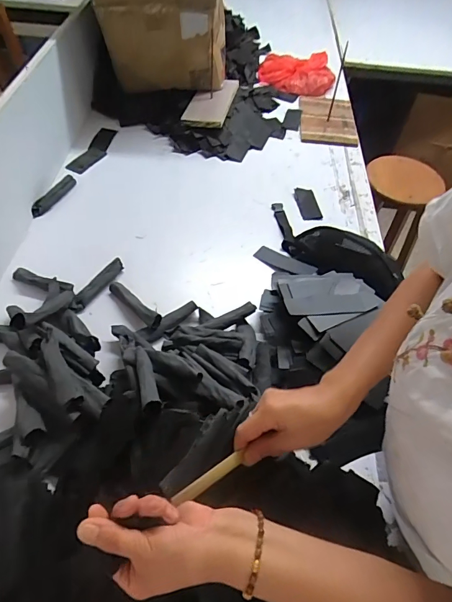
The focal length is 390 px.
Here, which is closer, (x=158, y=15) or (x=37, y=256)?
(x=37, y=256)

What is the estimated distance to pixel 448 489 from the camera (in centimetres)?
28.1

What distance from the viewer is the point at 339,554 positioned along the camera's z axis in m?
0.355

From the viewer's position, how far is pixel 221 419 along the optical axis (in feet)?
1.738

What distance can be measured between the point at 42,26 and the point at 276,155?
5.000 ft

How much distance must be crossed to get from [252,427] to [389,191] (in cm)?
119.3

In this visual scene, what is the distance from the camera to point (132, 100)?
1.281 metres

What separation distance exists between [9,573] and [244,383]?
417mm

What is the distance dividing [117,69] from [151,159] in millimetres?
297

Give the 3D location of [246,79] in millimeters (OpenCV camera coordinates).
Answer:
(79, -866, 1528)

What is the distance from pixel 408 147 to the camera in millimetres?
1864

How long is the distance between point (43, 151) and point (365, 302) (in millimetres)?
922

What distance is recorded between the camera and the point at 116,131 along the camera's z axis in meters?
1.258

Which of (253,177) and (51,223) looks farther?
(253,177)

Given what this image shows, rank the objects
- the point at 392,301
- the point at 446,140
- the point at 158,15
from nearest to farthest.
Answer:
the point at 392,301 → the point at 158,15 → the point at 446,140

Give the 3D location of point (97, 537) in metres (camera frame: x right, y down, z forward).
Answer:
(-0.110, 0.203, 0.336)

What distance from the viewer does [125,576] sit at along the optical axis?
0.348 meters

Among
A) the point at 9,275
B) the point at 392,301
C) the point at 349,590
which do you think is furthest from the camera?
the point at 9,275

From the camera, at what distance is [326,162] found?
1.207 metres

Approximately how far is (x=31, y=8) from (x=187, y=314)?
1908mm

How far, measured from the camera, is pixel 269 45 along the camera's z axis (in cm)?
177.0

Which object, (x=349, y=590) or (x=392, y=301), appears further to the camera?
(x=392, y=301)

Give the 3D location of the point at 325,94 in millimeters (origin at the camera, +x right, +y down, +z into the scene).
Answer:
(366, -758, 1439)
